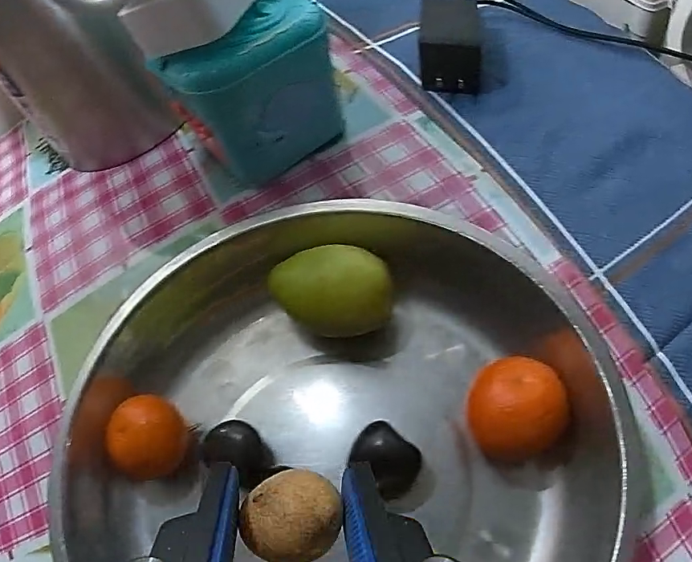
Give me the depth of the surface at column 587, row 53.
About 301 mm from the camera.
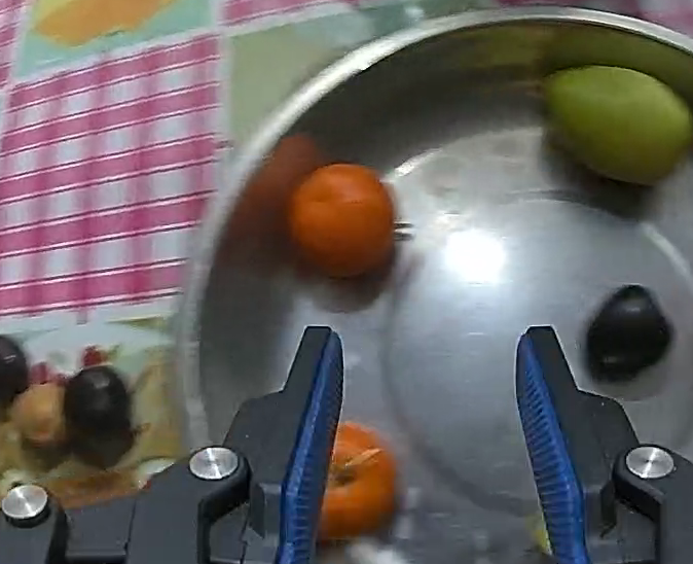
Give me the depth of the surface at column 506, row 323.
About 209 mm from the camera.
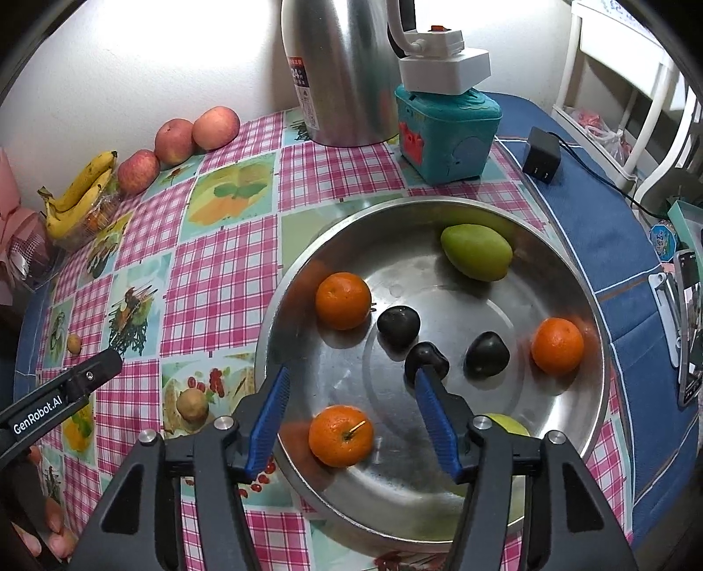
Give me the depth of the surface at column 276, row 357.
About 156 mm from the camera.
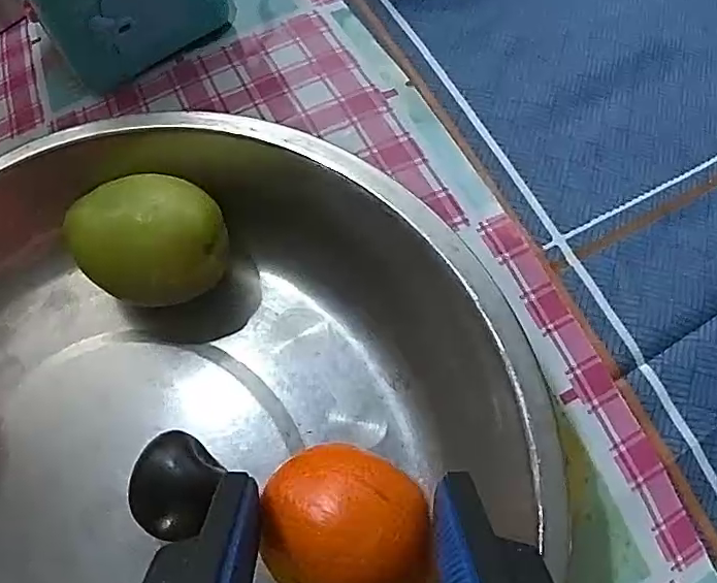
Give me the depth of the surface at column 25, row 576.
About 158 mm from the camera.
